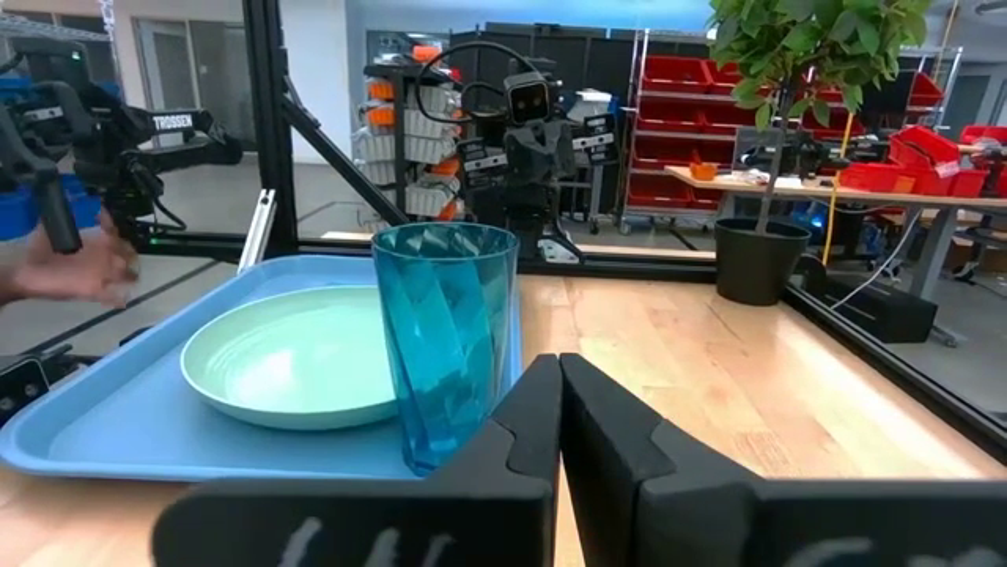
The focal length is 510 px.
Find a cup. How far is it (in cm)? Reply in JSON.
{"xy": [446, 262], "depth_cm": 26.9}
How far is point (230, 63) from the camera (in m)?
4.77
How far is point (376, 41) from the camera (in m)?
4.72
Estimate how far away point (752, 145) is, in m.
2.79
